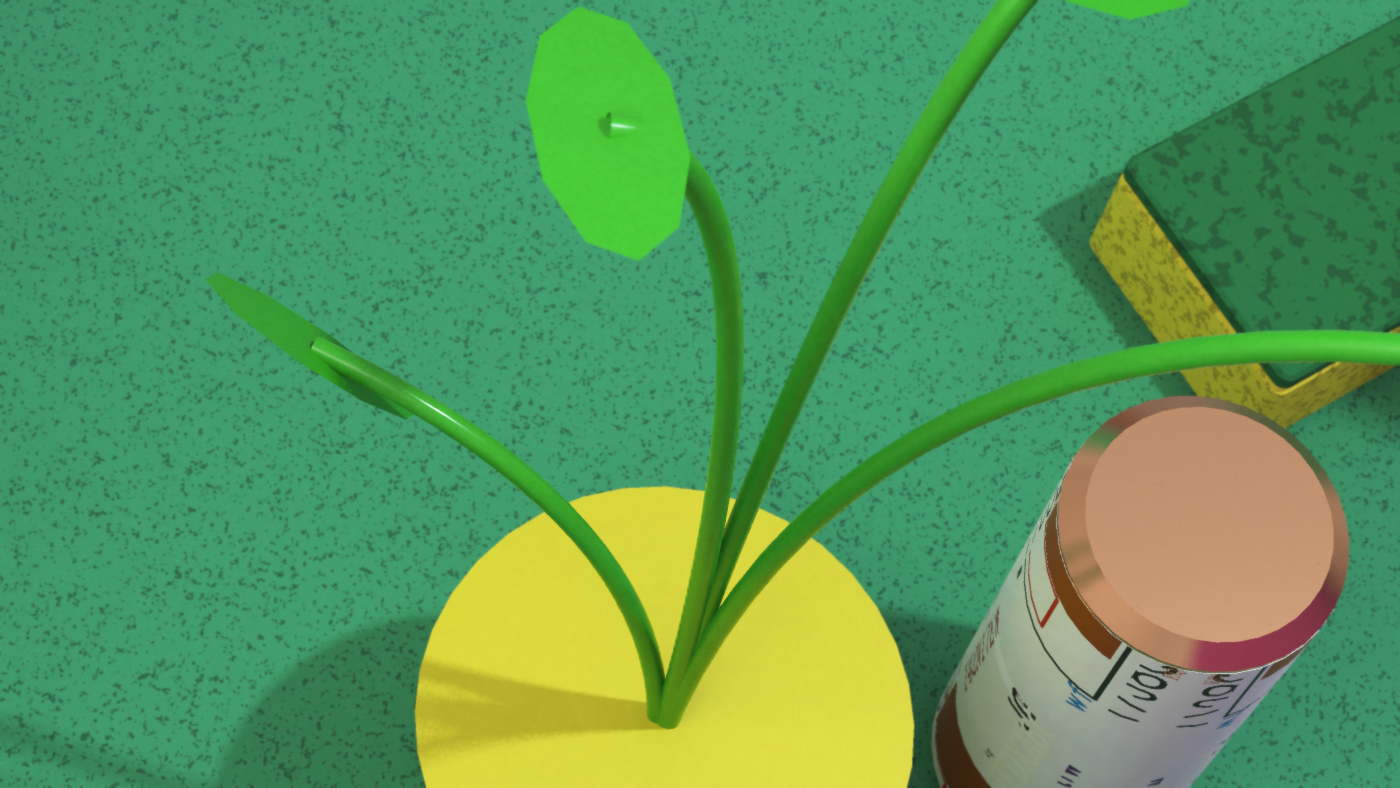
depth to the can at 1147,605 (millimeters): 569
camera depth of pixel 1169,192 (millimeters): 713
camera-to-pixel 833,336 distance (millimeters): 462
